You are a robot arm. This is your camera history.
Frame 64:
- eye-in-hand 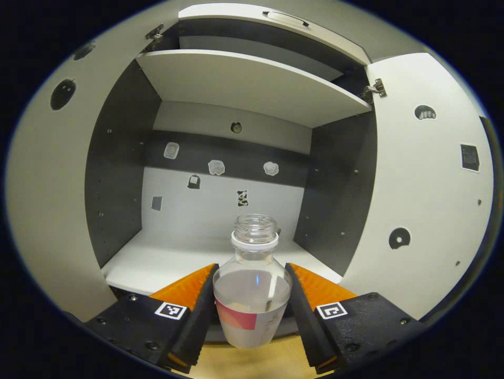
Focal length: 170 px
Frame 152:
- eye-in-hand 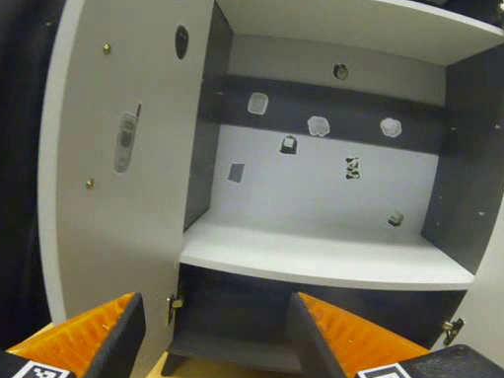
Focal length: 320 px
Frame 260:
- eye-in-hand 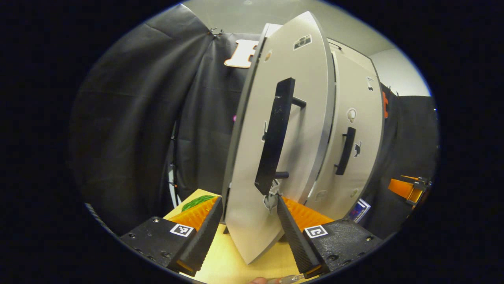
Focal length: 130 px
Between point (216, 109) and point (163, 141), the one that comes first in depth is point (163, 141).
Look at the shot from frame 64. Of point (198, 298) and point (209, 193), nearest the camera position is point (198, 298).
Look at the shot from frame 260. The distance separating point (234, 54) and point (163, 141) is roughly 704mm.
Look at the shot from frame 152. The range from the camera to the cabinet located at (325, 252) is 486mm.
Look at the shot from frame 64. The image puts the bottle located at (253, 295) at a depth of 84mm.
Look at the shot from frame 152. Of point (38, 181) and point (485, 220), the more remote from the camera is point (485, 220).
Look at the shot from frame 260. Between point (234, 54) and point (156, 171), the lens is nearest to point (156, 171).
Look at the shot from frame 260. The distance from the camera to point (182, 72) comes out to 493mm.
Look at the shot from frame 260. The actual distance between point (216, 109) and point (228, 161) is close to 452mm.
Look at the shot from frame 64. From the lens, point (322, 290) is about 86mm away.
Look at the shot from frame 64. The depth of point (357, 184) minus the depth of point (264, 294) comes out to 215mm.
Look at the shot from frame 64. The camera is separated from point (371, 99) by 247mm.
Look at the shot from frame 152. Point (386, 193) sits 628mm from the camera.
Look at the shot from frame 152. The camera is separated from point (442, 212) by 546mm.
